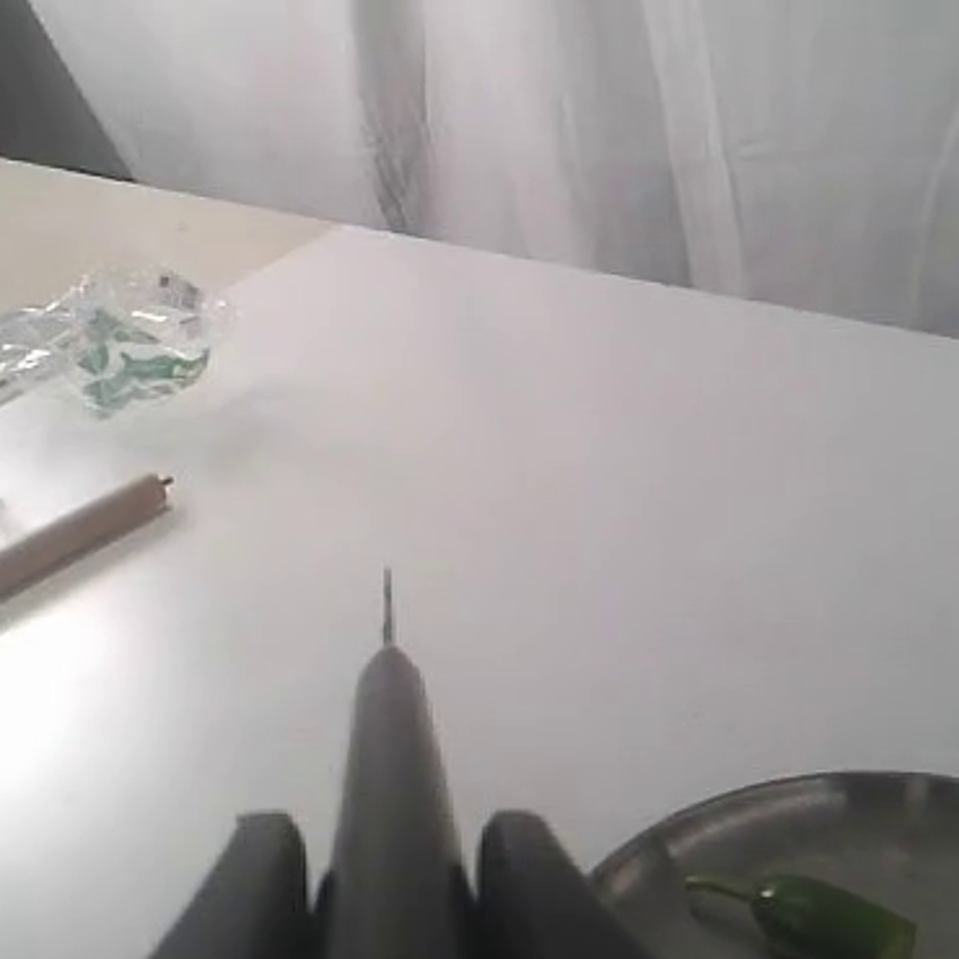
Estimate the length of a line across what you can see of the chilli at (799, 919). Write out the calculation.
Actual size ≈ 2.9 cm
Endpoints: (782, 954), (818, 882)
Size in pixels = √((818 − 782)² + (954 − 882)²) = 80 px
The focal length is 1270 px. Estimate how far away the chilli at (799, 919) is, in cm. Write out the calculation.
Distance from the camera = focal length × actual size ÷ size in pixels = 1270 × 2.9 ÷ 80 = 46.0 cm
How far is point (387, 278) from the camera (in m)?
1.180
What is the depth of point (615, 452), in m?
0.820
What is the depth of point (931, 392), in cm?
77.6
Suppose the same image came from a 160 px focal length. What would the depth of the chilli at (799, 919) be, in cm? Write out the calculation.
Distance from the camera = focal length × actual size ÷ size in pixels = 160 × 2.9 ÷ 80 = 5.8 cm
